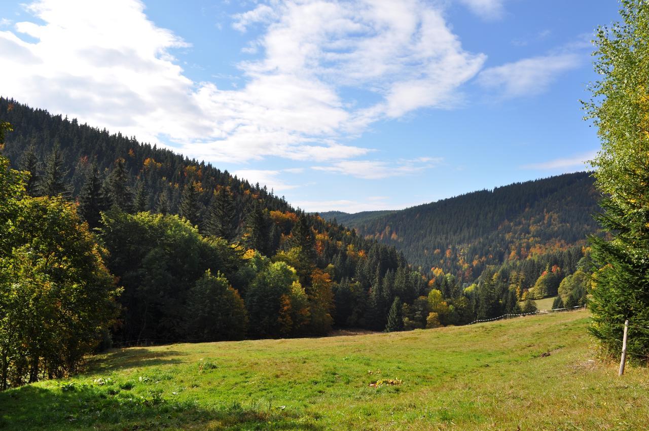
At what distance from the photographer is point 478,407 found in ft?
44.3

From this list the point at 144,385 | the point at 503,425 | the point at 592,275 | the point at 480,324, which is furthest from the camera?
the point at 480,324

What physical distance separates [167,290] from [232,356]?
1483 inches

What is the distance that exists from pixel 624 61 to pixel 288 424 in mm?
29514

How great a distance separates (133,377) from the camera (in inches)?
910

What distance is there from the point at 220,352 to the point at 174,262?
37955 millimetres

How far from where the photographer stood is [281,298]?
7700 cm

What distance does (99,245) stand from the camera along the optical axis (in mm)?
48812

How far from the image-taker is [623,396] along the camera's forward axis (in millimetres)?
12656

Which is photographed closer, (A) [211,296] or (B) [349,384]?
(B) [349,384]

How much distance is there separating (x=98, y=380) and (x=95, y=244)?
25458mm

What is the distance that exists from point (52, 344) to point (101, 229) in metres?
36.9

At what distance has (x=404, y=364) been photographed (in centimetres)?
2888

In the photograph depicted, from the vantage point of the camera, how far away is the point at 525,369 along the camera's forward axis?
2584 cm

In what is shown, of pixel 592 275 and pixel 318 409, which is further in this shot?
pixel 592 275

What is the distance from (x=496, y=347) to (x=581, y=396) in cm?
2725

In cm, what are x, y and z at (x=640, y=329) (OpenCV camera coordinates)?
(1806, 651, 1914)

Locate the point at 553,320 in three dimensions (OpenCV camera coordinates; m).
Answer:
(33.42, 15.29, 48.84)

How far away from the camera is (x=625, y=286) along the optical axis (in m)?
20.1

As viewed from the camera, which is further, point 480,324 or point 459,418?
point 480,324

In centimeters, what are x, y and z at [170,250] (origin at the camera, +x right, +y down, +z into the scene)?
(-2994, 674, 6488)

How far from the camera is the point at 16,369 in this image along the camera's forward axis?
88.7ft

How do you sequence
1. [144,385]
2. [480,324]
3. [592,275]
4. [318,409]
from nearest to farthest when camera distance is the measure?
1. [318,409]
2. [144,385]
3. [592,275]
4. [480,324]
